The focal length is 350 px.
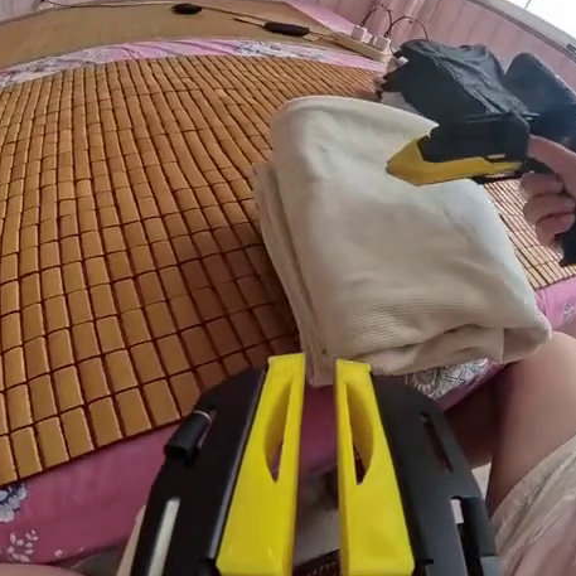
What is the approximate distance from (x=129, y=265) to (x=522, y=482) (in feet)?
1.522

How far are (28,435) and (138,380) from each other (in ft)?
0.369

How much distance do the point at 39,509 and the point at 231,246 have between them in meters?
0.329

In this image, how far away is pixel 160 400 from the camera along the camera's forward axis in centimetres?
28.8

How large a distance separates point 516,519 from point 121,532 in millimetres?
355

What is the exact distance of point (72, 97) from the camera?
602 millimetres

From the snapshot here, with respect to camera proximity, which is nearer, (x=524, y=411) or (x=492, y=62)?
(x=524, y=411)

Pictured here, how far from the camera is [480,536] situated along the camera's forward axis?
0.053 meters

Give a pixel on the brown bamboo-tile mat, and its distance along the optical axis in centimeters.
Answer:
[20, 243], 35.9 centimeters

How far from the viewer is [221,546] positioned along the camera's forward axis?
0.057m

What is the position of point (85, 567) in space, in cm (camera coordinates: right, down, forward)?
(-19.6, 23.9, 22.7)

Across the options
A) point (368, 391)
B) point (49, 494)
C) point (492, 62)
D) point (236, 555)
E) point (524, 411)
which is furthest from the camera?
point (492, 62)

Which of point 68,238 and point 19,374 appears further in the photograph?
point 68,238

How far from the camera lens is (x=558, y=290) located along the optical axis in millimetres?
528

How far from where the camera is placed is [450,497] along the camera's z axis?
0.207 feet

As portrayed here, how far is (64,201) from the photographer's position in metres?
0.415

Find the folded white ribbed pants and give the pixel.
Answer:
(386, 243)

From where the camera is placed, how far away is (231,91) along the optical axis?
693mm

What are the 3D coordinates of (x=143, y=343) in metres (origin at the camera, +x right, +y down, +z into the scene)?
(-0.138, 0.048, 0.320)
